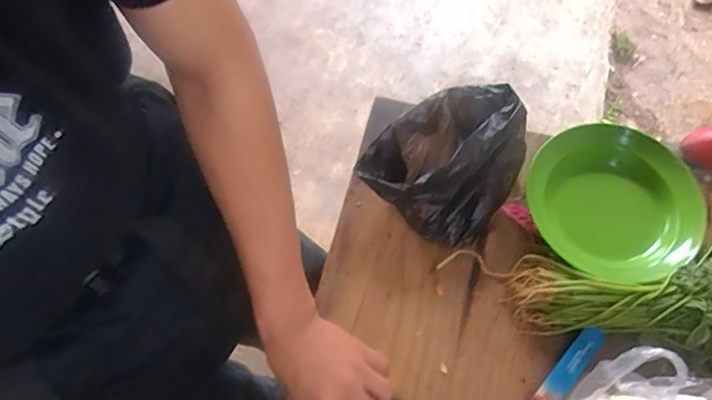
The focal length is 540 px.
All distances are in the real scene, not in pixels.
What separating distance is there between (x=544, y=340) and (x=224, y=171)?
0.39m

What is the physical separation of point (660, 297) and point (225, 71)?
492 mm

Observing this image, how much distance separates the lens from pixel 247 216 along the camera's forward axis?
454mm

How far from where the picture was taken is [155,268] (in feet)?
1.31

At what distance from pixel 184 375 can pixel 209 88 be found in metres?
0.25

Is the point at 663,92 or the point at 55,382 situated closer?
the point at 55,382

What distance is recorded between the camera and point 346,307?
60.8 centimetres

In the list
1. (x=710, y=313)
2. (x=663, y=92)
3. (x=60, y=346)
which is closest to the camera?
(x=60, y=346)

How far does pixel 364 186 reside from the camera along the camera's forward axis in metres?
0.66

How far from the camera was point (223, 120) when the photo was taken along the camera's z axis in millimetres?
416

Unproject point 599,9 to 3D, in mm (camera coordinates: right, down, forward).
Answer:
(856, -660, 1856)

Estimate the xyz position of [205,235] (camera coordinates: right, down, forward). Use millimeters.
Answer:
(-117, 30, 446)

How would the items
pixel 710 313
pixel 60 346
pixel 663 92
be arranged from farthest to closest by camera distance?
pixel 663 92, pixel 710 313, pixel 60 346

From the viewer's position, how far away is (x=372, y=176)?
1.999 feet

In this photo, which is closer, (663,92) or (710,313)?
(710,313)

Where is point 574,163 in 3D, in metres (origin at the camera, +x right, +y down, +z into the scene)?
(0.288, -0.046, 0.684)

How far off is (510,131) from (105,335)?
445mm

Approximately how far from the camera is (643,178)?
2.148 feet

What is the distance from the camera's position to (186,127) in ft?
1.42

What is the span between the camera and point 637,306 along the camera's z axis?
55.6 cm

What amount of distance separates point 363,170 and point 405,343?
0.20 meters

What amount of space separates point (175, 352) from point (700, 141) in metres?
1.01

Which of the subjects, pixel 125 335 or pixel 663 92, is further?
pixel 663 92
